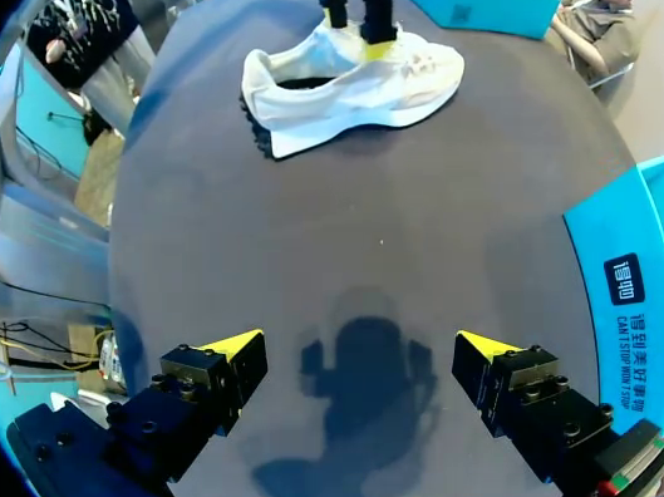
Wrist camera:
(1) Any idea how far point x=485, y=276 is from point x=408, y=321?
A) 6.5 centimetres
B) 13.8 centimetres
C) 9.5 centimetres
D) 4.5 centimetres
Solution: C)
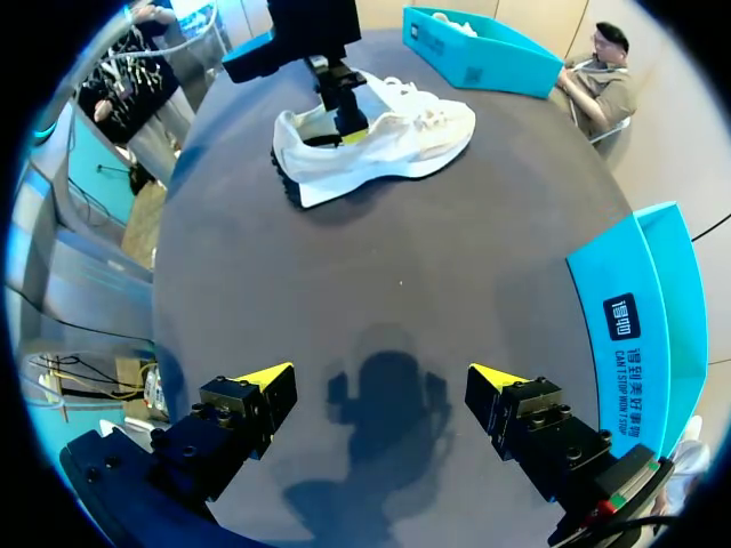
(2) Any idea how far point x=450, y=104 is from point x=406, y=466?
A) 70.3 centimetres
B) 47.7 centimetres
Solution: B)
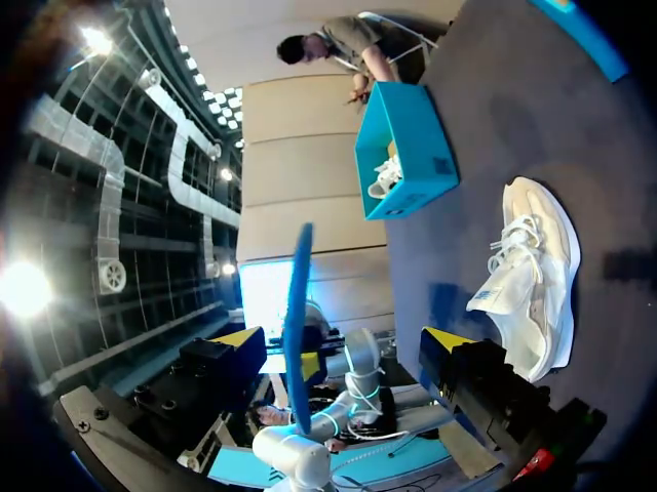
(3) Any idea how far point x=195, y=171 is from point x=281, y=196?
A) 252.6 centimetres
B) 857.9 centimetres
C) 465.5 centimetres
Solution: C)
